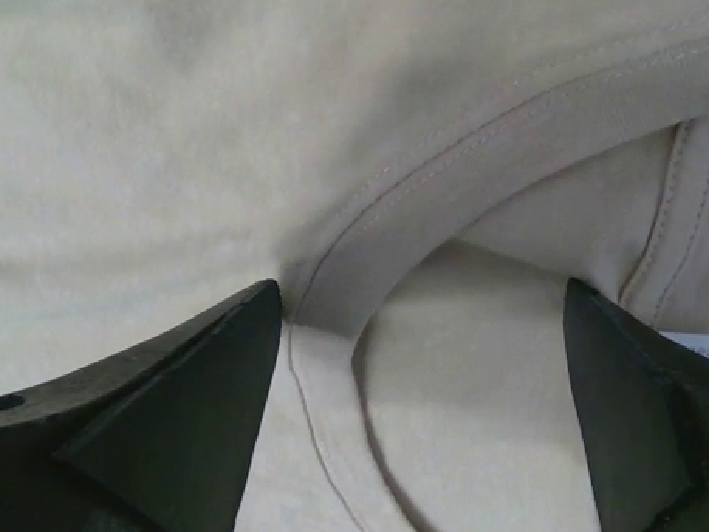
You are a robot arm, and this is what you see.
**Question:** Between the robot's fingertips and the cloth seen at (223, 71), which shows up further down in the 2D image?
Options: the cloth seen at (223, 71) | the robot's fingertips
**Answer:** the robot's fingertips

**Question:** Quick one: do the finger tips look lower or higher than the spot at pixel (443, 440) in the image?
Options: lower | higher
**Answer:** higher

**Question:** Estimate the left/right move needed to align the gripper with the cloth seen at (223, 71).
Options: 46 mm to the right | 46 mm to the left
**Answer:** 46 mm to the left

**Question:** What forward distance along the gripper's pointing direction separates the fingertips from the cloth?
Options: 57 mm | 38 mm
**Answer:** 38 mm

